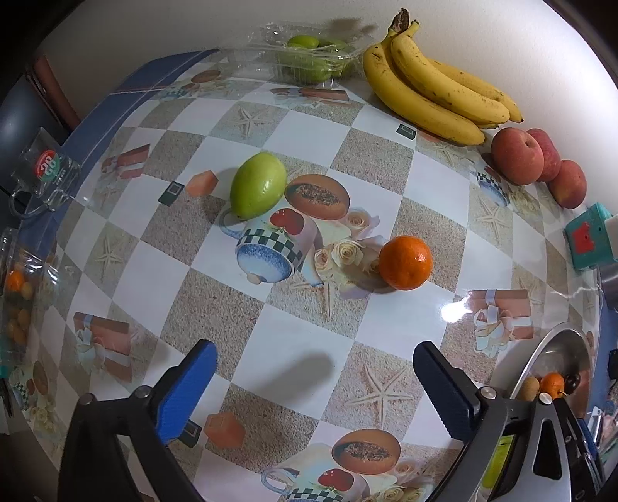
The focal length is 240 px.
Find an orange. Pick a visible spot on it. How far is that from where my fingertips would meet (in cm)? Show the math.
Where the fingertips would meet: at (312, 333), depth: about 13.1 cm
Orange: at (404, 262), depth: about 13.9 cm
Forward = object depth - fingertip depth = 13.9 - 13.1 = 0.8 cm
Right of the fingertips: about 5.7 cm
Down from the fingertips: about -4.1 cm
Total distance = sqrt(forward^2 + right^2 + down^2) = sqrt(0.8^2 + 5.7^2 + (-4.1)^2) = 7.1 cm
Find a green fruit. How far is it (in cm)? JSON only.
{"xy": [258, 185], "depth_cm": 15.0}
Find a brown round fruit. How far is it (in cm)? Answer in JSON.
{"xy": [318, 195], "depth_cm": 18.4}
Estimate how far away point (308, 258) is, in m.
0.17
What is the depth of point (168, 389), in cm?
6.6
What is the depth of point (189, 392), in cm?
7.7
